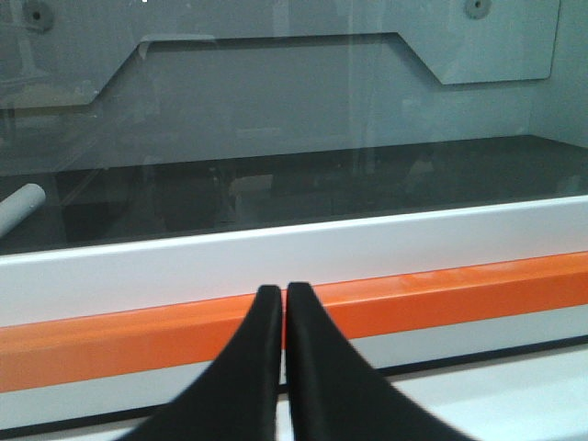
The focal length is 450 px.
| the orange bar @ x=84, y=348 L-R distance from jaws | Left by 0.098 m |
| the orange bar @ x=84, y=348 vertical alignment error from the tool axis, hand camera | Down by 0.080 m |
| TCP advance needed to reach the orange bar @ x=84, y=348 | 0.085 m |
